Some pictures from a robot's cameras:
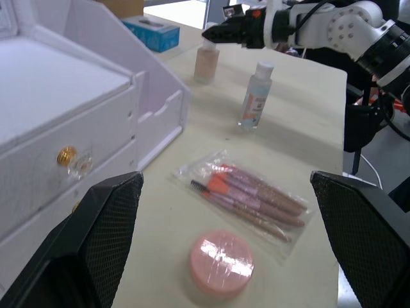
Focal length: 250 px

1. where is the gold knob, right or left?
left
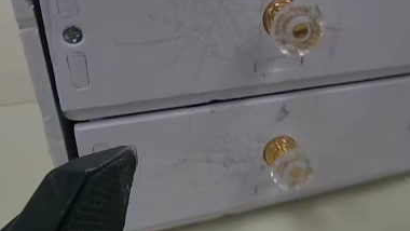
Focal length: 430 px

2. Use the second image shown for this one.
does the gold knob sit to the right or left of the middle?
right
